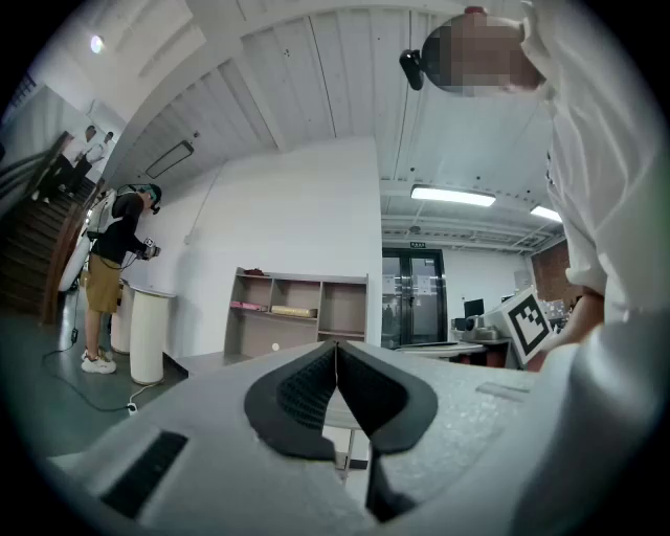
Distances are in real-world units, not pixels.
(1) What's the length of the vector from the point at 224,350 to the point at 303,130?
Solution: 219 centimeters
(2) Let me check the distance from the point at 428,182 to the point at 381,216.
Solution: 97 centimeters
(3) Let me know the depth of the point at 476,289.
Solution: 313 centimeters
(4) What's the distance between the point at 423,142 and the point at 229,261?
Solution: 237 centimeters
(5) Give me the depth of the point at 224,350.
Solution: 83 centimeters
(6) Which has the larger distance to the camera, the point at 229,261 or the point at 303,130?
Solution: the point at 303,130
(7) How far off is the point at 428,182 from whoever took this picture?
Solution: 199 centimeters
